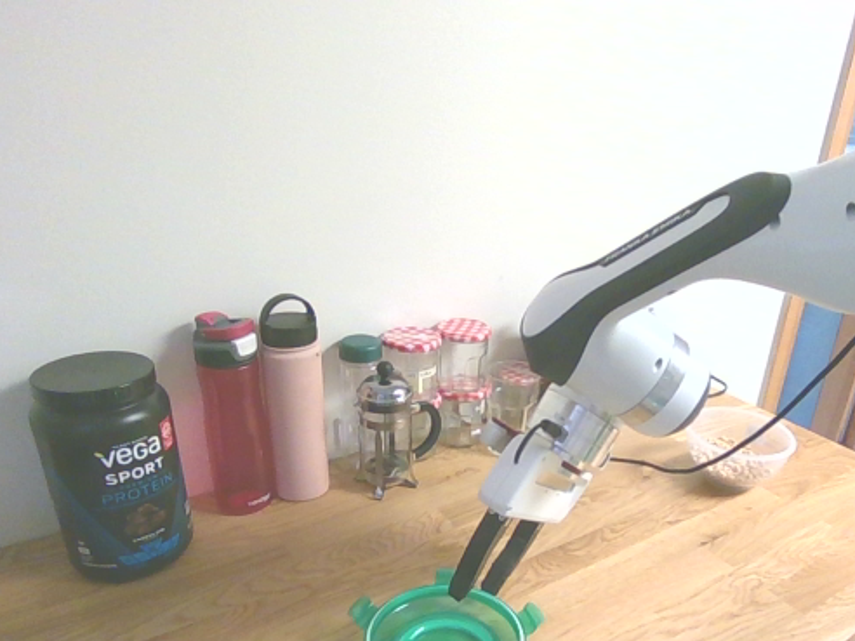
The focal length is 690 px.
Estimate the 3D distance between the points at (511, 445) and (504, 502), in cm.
5.3
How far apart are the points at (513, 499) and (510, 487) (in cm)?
1.2
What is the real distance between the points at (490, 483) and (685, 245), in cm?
27.2
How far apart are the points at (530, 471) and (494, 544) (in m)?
0.090
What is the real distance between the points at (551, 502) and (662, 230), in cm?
32.2
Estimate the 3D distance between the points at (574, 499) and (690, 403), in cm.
23.2
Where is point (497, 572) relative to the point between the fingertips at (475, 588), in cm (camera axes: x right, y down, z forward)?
2.3, -0.8, 3.7
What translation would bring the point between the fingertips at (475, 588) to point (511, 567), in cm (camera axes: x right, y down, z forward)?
3.8, -1.5, 3.3
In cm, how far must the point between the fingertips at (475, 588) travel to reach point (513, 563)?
5.5
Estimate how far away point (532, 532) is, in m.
0.750
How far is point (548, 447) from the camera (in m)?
0.637
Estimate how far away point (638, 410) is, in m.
0.597
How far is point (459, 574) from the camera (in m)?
0.674
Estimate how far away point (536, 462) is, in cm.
62.7
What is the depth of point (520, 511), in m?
0.658
